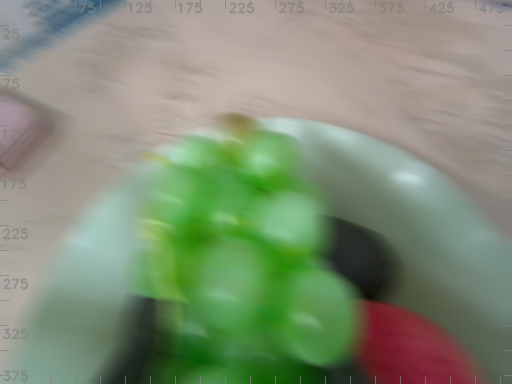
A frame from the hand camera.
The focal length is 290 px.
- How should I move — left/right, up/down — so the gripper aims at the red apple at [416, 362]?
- right by 6 cm, then down by 2 cm
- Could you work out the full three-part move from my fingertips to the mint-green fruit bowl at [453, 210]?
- right by 10 cm, then up by 1 cm, then forward by 5 cm
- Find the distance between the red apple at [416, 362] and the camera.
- 10 cm
